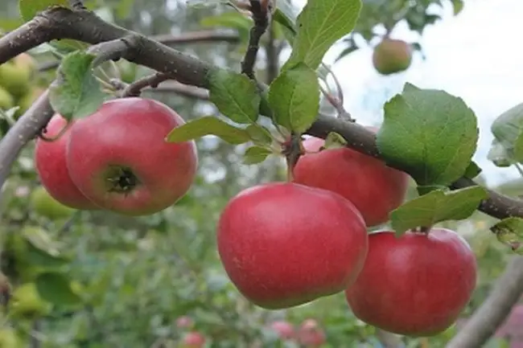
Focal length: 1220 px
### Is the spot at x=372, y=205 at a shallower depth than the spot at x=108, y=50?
no

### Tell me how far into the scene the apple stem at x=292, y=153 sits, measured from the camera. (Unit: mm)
623 mm

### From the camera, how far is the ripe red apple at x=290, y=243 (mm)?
581 mm

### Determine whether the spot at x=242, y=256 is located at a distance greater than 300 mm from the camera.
yes

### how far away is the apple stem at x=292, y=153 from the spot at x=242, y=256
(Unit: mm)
67 mm

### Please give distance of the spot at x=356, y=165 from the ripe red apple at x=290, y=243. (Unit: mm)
79 mm

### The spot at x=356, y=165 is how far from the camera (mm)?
640 mm

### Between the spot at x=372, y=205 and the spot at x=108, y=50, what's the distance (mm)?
172 mm

